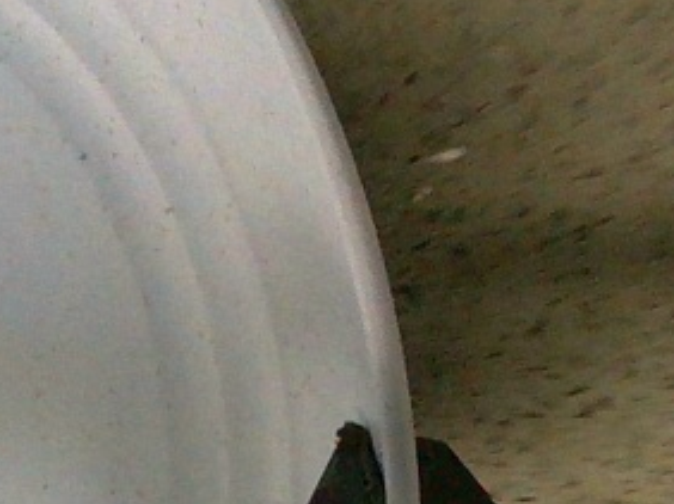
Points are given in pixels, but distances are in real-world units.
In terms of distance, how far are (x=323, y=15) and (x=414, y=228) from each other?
0.123 feet

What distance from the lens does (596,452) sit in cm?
15.1

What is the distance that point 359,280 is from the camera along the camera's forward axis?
0.313 feet

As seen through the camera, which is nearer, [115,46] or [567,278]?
[115,46]

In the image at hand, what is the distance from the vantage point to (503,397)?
151 millimetres

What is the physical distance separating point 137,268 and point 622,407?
7.9 centimetres

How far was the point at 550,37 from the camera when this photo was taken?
153 mm

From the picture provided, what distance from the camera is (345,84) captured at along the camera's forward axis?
154 millimetres

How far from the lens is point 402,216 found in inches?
6.01

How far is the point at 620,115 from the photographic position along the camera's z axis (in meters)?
0.151

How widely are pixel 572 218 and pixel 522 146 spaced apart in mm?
14

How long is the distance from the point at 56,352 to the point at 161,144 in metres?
0.030

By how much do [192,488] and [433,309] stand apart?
0.170ft

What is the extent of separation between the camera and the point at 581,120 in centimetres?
15.2

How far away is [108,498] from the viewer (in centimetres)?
12.0

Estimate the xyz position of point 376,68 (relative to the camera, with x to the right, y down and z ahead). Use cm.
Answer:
(0.6, -3.0, 15.4)

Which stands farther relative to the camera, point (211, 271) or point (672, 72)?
point (672, 72)

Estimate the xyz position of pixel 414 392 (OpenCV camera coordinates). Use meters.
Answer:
(0.012, 0.022, 0.151)

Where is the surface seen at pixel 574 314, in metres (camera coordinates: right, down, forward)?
(0.037, 0.010, 0.151)
